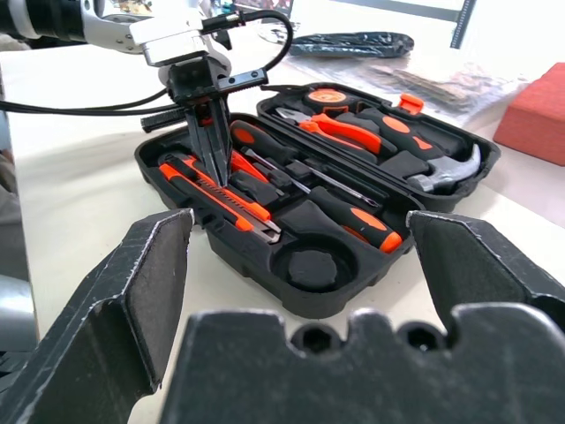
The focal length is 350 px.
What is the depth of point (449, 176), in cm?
31.0
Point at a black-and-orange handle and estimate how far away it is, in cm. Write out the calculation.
Pixel: (359, 223)
Edge pixels: (348, 230), (360, 209)
Size in pixels = sqrt((360 - 348)**2 + (230 - 209)**2) = 24 px
Real size ~ 1.9 cm
Distance from the camera = focal length * real size / size in pixels = 350 * 1.9 / 24 = 27.7 cm
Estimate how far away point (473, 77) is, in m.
0.52
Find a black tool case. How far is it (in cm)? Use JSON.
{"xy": [319, 265], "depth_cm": 23.2}
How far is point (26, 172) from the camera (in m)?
0.33
